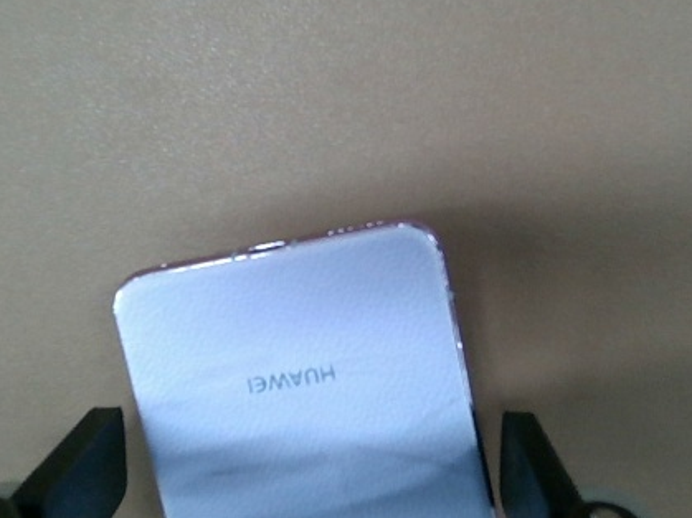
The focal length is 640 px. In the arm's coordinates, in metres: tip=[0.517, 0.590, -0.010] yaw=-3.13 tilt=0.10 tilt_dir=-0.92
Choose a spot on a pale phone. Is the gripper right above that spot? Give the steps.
Pale phone: at (308, 400)
Going straight down, the gripper lands at: (318, 427)
Error right in the image: about 0.002 m
Error up in the image: about 0.019 m
Image right, in the arm's axes = (cos(yaw), sin(yaw)) = (cos(-3.13), sin(-3.13)) = (-1.000, -0.012)
Image up, in the arm's axes = (-sin(yaw), cos(yaw)) = (0.012, -1.000)
Move = error right * image right + error up * image up = 0.002 * (-1.000, -0.012) + 0.019 * (0.012, -1.000) = (-0.002, -0.019) m
Target = tip + move = (0.517, 0.590) + (-0.002, -0.019) = (0.515, 0.571) m
Length of the move = sqrt((-0.002)^2 + (-0.019)^2) = 0.019 m
Lined up (within 0.02 m)? 0.019 < 0.02, so yes
